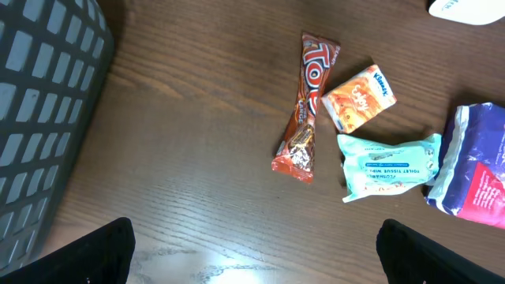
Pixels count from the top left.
- does the gripper need to shift right to line up with the red snack bar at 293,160
Yes or no?
- Yes
- What's the distance from the claw tips to the orange packet at 361,97 (m)? Answer in a sentence.
- The separation between the fingertips and the orange packet at 361,97 measures 0.254 metres.
- Looking at the image, how far left or right of the fingertips is the green packet at 387,169 (m)? Answer in a sentence.
- The TCP must translate sideways to align with the green packet at 387,169, by 0.150 metres right.
- How far in front of the end effector tip, along its axis, is the green packet at 387,169 (m)? Answer in a sentence.
- Along where the gripper points, the separation between its tips and the green packet at 387,169 is 0.176 metres.
